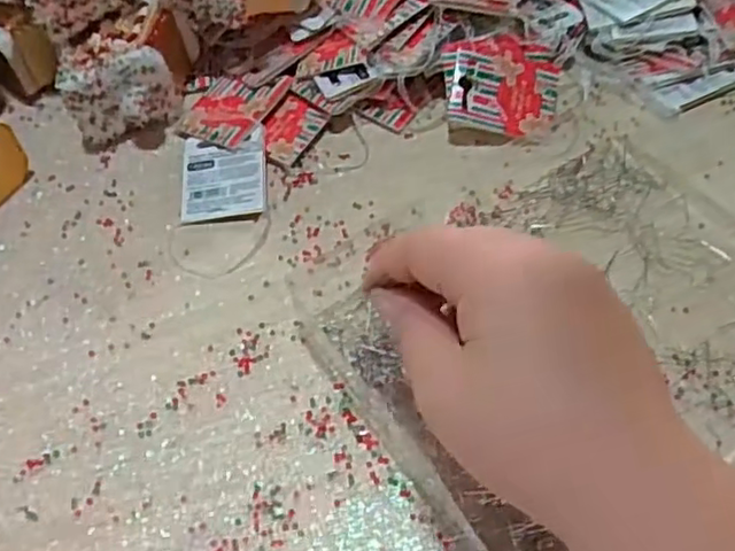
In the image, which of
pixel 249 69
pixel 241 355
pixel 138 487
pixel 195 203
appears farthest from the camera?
pixel 249 69

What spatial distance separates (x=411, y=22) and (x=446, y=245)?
221 mm

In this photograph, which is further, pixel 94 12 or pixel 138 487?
pixel 94 12

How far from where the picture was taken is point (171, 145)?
42.2 centimetres

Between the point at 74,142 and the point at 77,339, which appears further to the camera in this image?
the point at 74,142

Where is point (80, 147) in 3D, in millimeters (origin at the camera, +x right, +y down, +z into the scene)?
(-165, -74, 427)

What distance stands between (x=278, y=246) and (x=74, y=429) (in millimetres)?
129

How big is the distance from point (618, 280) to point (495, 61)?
0.14m

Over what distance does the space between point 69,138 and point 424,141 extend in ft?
0.68

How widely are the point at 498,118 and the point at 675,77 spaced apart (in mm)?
109

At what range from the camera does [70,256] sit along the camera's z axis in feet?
1.25

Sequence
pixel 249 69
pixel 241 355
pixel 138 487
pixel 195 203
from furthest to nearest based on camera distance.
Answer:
pixel 249 69, pixel 195 203, pixel 241 355, pixel 138 487

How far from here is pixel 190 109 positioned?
0.43 metres

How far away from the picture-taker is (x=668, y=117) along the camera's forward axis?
1.351 ft

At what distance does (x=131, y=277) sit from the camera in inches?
14.61

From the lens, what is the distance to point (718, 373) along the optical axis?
0.33 m

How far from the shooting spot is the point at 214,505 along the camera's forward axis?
305mm

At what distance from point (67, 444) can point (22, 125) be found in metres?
0.21

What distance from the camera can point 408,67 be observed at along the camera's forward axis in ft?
1.32

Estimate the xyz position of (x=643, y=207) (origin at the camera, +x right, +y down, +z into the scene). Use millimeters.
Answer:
(141, -35, 378)

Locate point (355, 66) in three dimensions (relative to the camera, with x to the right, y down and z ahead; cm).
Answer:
(-0.7, -11.7, 41.5)

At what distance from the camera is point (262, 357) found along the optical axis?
34.4 centimetres
